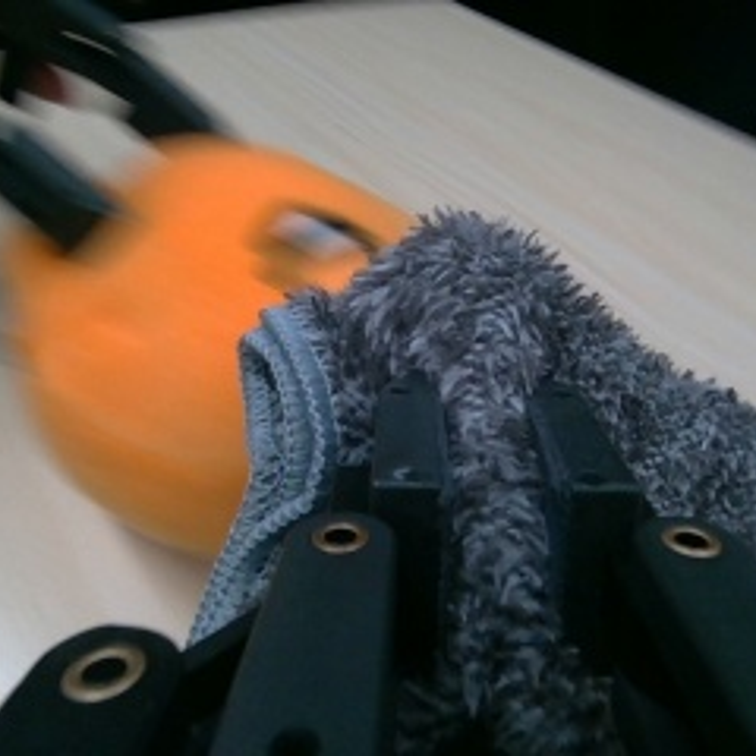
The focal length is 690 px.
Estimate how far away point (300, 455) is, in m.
0.098
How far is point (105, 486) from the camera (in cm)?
16.9
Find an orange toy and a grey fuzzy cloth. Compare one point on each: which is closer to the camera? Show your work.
Orange toy: pixel (133, 313), depth ≈ 16.3 cm
Grey fuzzy cloth: pixel (464, 310), depth ≈ 10.3 cm
Depths: 10.3 < 16.3
Closer: grey fuzzy cloth
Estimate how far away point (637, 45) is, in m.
1.554
